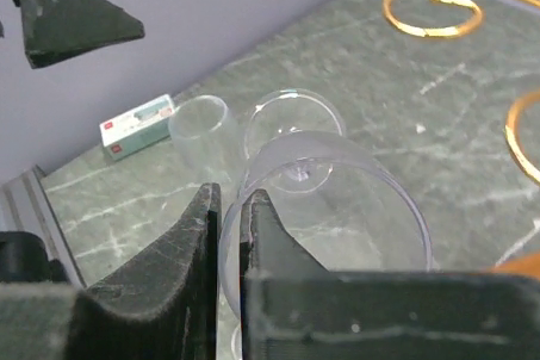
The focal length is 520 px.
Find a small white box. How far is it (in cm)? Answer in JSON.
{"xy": [134, 130], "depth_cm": 73.0}
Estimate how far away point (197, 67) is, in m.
0.838
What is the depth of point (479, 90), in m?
0.659
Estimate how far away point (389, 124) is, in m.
0.656
